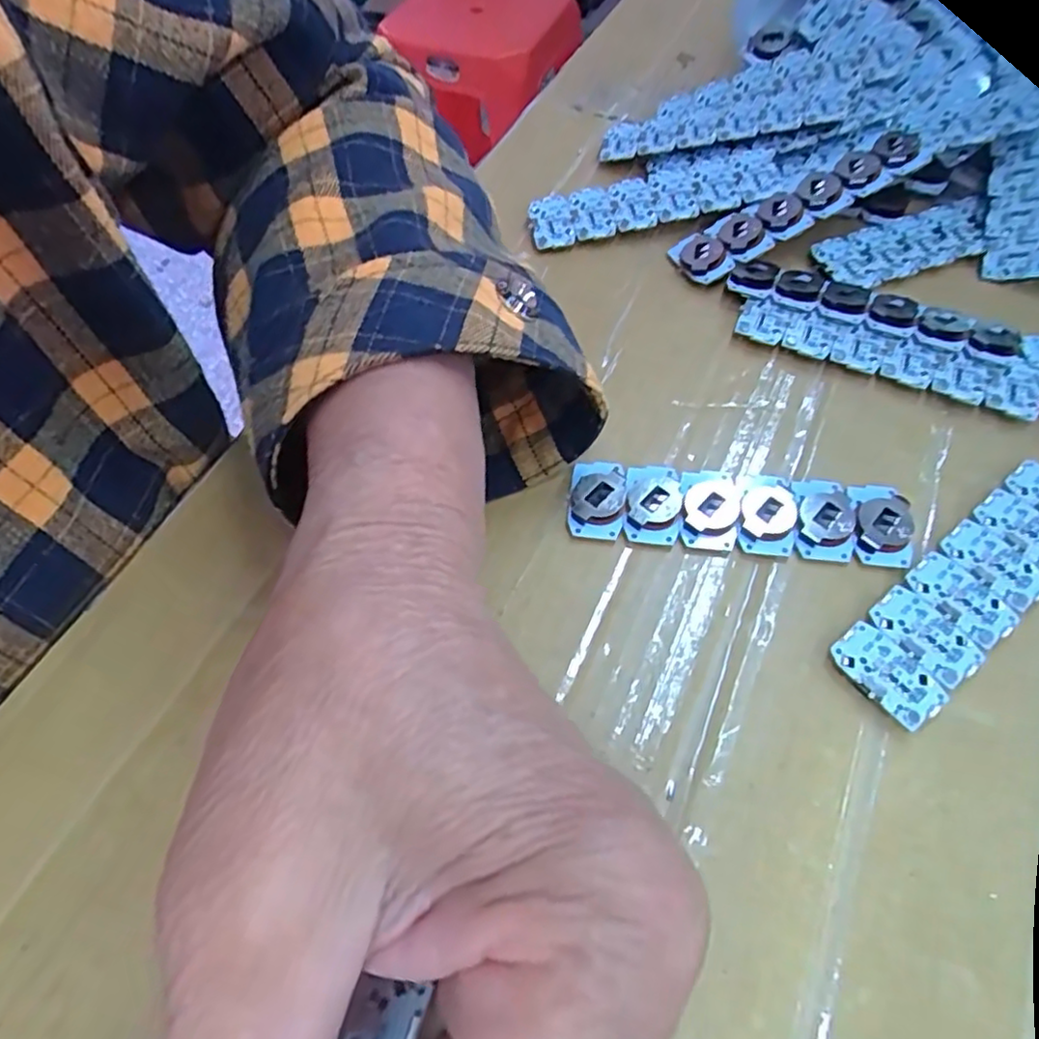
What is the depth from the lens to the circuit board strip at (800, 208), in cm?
27.6
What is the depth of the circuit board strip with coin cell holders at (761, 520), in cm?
21.5
